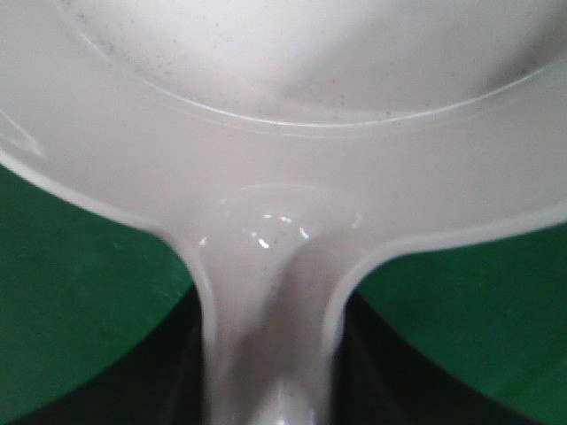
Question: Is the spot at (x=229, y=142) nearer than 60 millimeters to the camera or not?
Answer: no

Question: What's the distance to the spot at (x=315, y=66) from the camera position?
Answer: 143 millimeters

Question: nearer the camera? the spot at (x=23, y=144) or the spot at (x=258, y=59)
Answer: the spot at (x=23, y=144)

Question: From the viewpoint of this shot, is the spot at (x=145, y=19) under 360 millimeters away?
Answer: yes

